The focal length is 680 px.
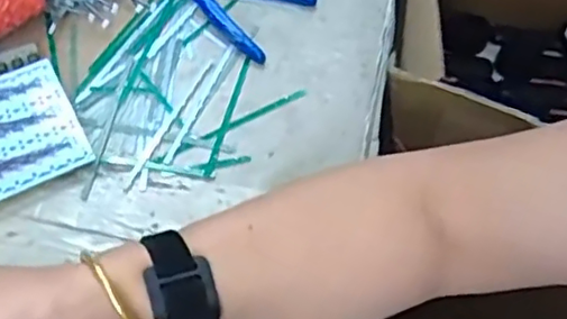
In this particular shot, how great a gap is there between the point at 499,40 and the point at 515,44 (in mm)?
25

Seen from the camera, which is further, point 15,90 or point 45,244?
point 15,90

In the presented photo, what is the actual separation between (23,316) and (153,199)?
162 mm

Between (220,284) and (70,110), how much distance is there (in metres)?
0.199

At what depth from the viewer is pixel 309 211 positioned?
0.380 metres

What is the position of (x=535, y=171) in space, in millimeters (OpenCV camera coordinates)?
(119, 5, 342)

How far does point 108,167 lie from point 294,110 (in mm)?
142

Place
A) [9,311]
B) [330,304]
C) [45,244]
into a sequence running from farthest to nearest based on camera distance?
1. [45,244]
2. [330,304]
3. [9,311]

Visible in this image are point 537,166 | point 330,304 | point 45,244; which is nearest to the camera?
point 537,166

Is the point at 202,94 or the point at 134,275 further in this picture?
the point at 202,94

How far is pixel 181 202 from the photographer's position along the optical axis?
1.505ft

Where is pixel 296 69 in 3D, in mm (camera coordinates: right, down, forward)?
(9, -70, 523)

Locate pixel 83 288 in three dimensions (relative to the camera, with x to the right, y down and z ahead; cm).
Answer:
(-10.1, 6.5, 33.1)

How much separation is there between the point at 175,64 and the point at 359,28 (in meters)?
0.149

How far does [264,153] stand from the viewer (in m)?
0.479

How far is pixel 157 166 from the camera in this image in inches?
18.66

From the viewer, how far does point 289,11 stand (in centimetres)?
55.6

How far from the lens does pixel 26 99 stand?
48.6 centimetres

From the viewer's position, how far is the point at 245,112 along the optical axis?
500 millimetres

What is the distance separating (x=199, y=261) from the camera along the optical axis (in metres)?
0.358

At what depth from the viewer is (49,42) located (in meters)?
0.525

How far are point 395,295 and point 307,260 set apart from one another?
0.203 feet

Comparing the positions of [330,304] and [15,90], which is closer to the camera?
[330,304]
